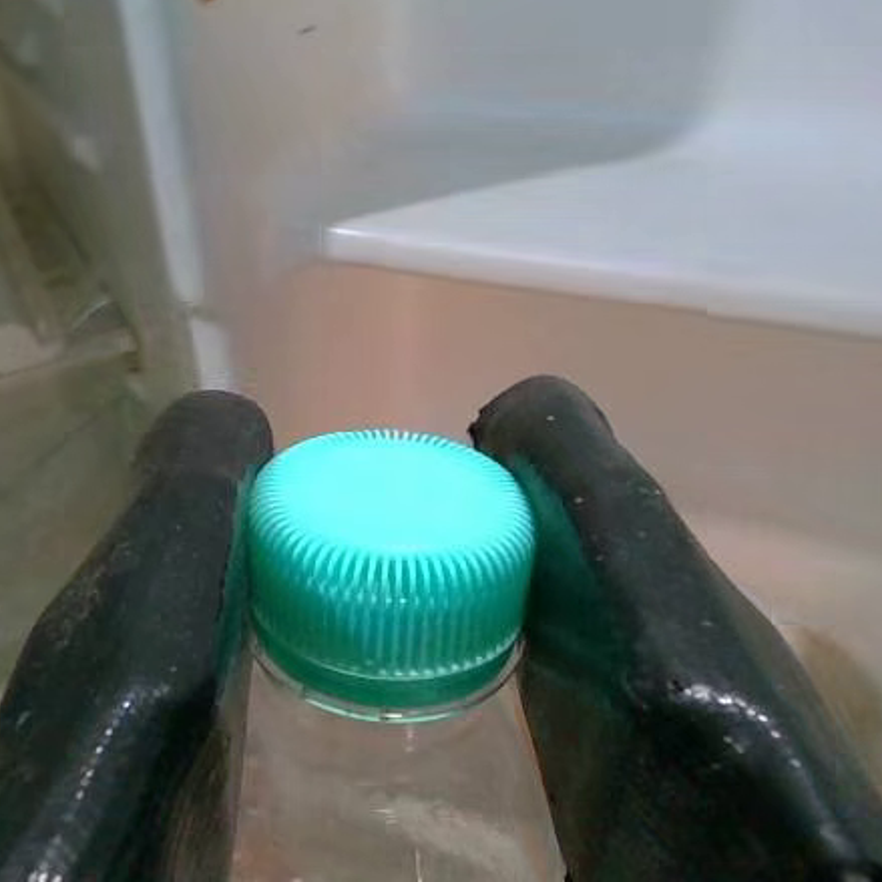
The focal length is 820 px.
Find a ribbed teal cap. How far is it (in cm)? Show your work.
Location: (390, 539)
Opposite edges: (252, 569), (531, 569)
Apparent size = 531 - 252 = 279 px
Physical size ≈ 2.5 cm
Distance from the camera = focal length · physical size / apparent size = 820 · 2.5 / 279 = 7.3 cm
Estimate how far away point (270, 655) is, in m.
0.076
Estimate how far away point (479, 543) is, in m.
0.072
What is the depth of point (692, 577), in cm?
6.3
